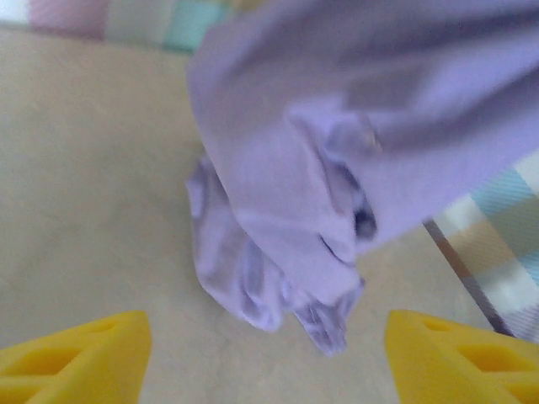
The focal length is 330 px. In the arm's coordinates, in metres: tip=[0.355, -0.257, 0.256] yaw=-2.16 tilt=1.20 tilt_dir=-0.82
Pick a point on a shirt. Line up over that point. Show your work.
Shirt: pixel (294, 194)
Spot straight below the gripper: below the image
Offset right in the image ≈ 0.033 m
Offset up in the image ≈ 0.084 m
Image right, in the arm's axes = (cos(yaw), sin(yaw)) = (cos(-2.16), sin(-2.16)) = (-0.556, -0.831)
Image up, in the arm's axes = (-sin(yaw), cos(yaw)) = (0.831, -0.556)
Move = offset right * image right + offset up * image up = 0.033 * (-0.556, -0.831) + 0.084 * (0.831, -0.556) = (0.051, -0.074) m
Goal = tip + move = (0.355, -0.257) + (0.051, -0.074) = (0.406, -0.331) m
Distance to move = sqrt(0.051^2 + (-0.074)^2) = 0.090 m
Lined up already (within 0.02 m)? 0.090 >= 0.02, so no
